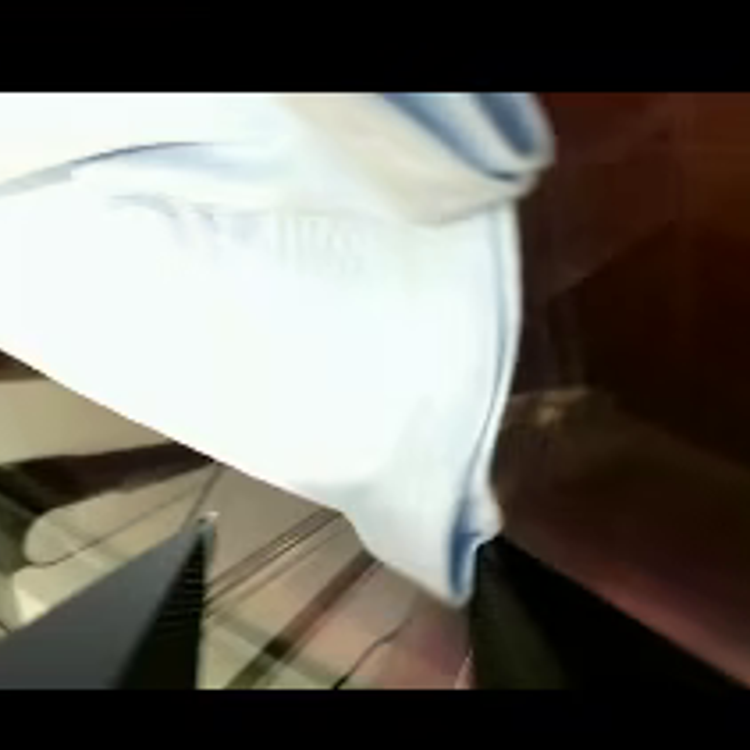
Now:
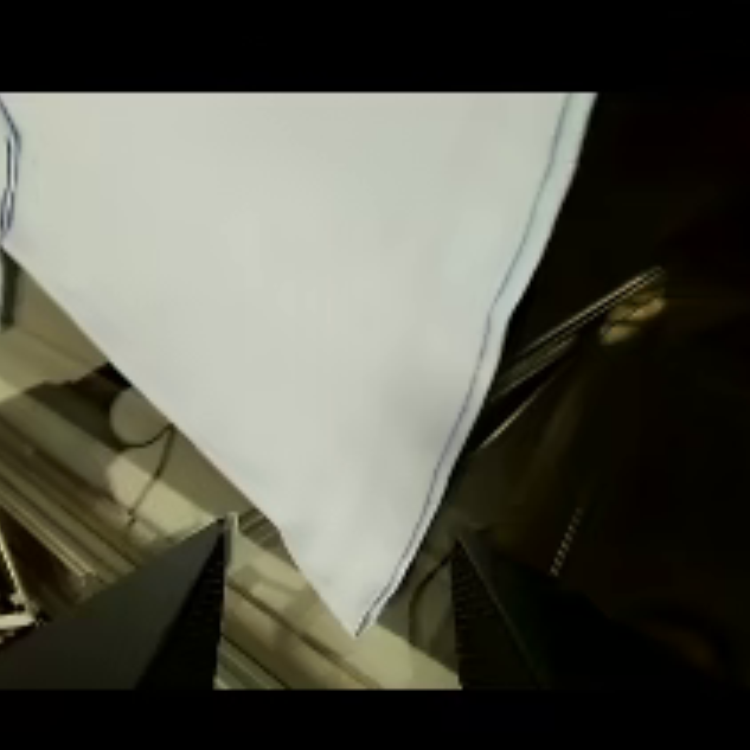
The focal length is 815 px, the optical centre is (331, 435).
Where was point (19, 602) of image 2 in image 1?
out of view
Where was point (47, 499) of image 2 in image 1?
out of view
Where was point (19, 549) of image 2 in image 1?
out of view
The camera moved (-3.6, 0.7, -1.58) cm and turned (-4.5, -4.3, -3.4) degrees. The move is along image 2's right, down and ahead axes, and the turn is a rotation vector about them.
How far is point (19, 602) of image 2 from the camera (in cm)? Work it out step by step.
Match in image 1: out of view, so can't triangulate
Depth by eye: about 70.2 cm
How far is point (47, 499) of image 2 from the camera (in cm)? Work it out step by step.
Match in image 1: out of view, so can't triangulate
Depth by eye: about 59.4 cm
